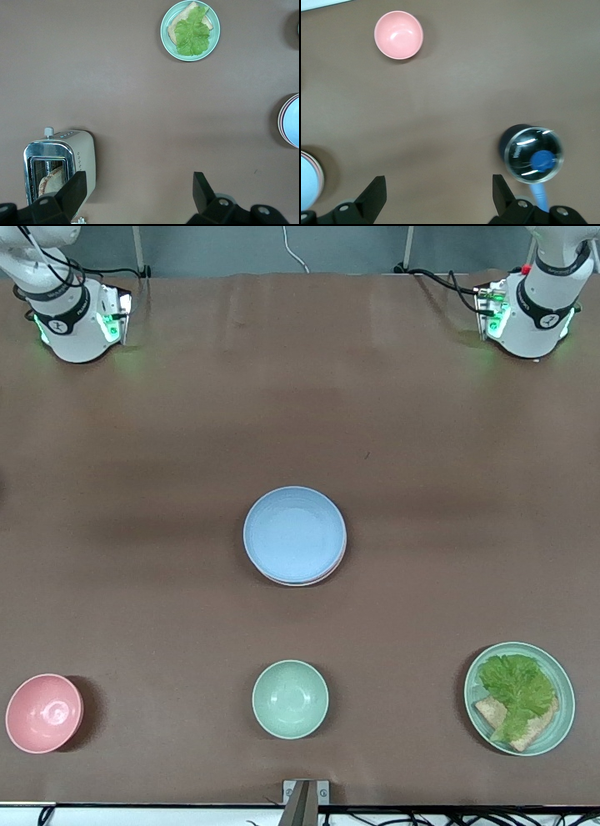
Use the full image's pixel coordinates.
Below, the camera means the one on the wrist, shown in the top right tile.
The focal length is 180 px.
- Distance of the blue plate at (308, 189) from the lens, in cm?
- 54.3cm
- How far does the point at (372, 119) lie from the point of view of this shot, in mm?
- 583mm
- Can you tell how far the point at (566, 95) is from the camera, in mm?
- 600mm
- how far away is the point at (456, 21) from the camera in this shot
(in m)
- 0.566m
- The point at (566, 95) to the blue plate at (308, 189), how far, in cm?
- 86.9cm
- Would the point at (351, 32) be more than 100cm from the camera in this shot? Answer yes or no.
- no
